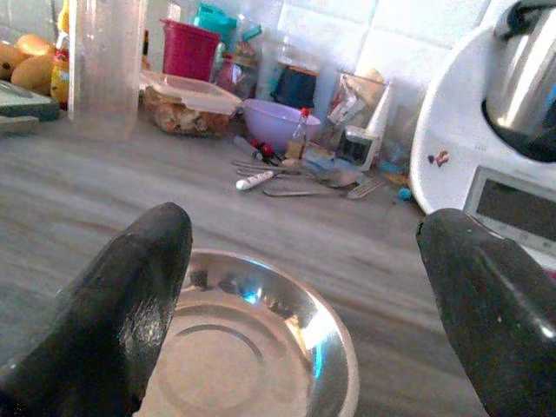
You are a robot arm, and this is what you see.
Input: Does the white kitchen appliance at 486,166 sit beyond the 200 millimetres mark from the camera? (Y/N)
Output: Y
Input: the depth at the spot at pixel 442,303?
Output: Approximately 88 millimetres.
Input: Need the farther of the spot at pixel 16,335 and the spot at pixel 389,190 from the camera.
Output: The spot at pixel 389,190 is deeper.
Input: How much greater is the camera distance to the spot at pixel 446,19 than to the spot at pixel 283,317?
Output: by 435 millimetres
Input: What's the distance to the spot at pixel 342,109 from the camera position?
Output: The depth is 666 millimetres.
